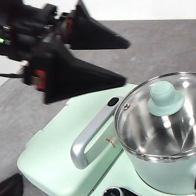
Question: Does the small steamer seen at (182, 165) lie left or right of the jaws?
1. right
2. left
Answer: 1

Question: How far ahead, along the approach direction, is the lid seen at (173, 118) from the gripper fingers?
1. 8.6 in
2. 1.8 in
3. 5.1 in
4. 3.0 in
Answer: 1

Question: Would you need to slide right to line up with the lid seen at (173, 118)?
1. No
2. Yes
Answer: 2

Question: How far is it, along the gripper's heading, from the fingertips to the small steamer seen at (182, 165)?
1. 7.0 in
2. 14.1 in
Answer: 1

